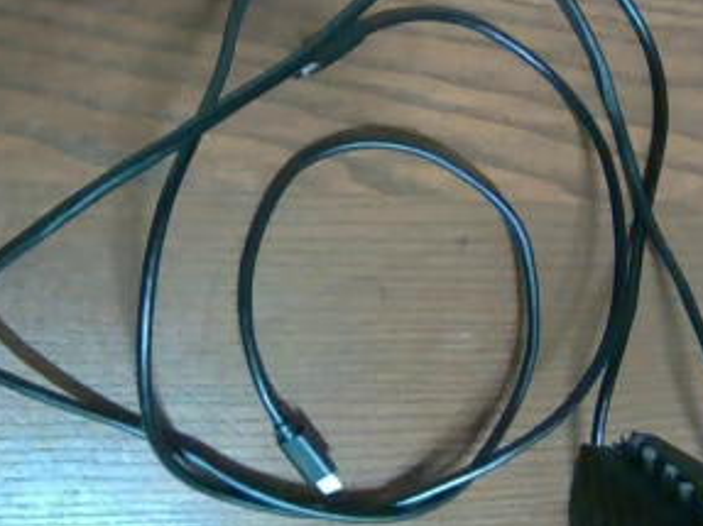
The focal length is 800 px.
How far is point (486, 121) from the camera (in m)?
0.311
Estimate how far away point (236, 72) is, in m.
0.283
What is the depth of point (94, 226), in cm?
26.7
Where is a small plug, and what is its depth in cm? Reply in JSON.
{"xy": [300, 441], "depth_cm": 27.8}
